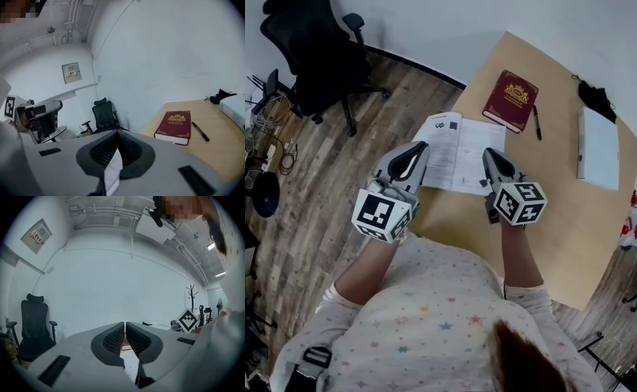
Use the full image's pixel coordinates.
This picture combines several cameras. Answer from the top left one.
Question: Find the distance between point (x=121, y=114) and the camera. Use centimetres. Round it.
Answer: 148

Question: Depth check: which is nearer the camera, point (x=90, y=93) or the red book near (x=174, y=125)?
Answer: red book near (x=174, y=125)

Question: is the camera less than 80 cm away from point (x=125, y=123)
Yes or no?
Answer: no

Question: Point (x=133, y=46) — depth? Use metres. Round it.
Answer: 0.69

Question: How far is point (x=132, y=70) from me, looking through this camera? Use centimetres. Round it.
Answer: 85

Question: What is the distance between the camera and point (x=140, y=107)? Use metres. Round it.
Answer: 0.96

